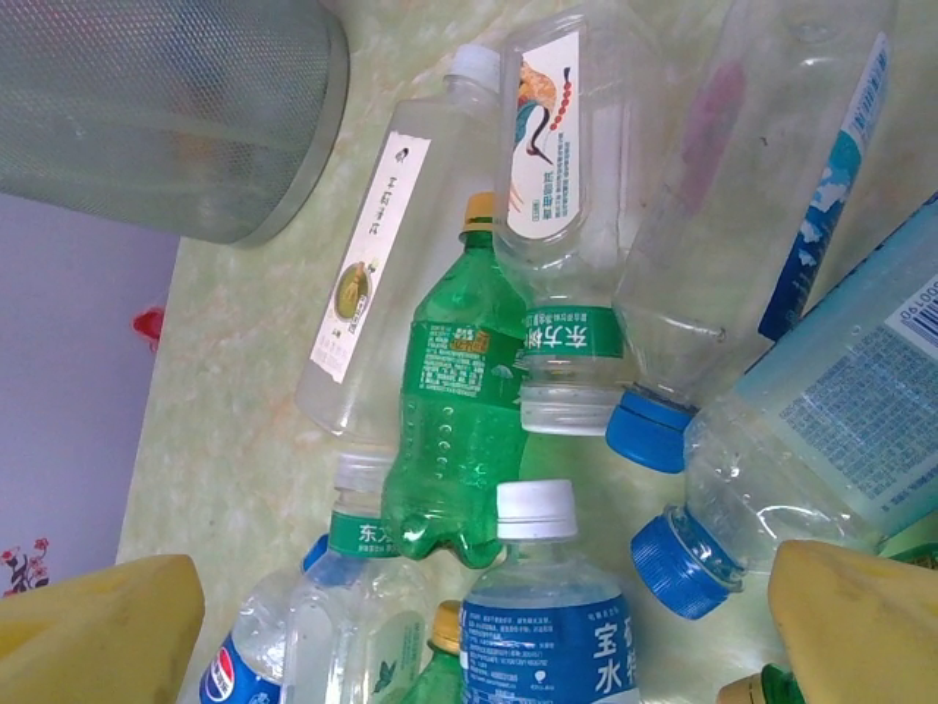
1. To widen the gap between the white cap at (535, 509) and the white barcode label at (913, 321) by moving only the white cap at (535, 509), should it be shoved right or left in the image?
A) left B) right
A
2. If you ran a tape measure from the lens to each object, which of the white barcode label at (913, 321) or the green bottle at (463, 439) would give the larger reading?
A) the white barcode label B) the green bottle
B
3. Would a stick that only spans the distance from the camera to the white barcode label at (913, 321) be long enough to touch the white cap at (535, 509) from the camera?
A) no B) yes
A
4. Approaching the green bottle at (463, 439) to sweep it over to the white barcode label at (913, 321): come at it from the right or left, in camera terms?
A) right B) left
B
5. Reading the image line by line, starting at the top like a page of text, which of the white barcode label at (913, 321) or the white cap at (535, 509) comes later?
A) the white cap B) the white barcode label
A
